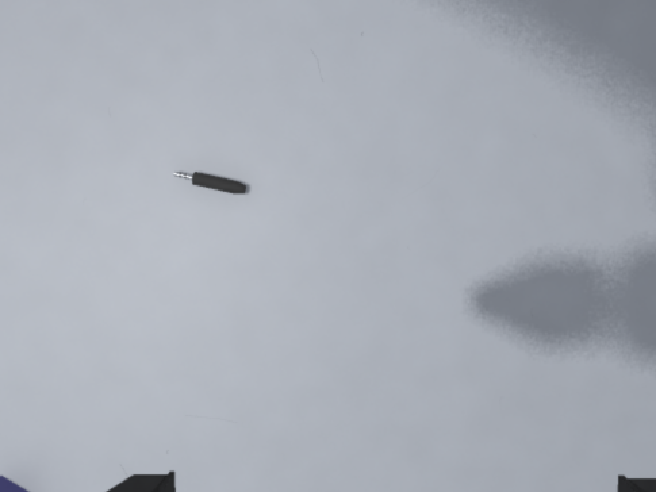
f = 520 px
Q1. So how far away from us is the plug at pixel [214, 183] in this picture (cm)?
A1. ~34.6 cm.

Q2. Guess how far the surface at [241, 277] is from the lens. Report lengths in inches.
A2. ~14.1 in.

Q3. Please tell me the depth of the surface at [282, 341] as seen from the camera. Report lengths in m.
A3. ~0.360 m.

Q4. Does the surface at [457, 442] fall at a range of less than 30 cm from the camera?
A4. No.

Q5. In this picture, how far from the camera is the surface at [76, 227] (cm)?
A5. ~36.1 cm.

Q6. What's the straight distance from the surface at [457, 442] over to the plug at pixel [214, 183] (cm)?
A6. ~24.5 cm.

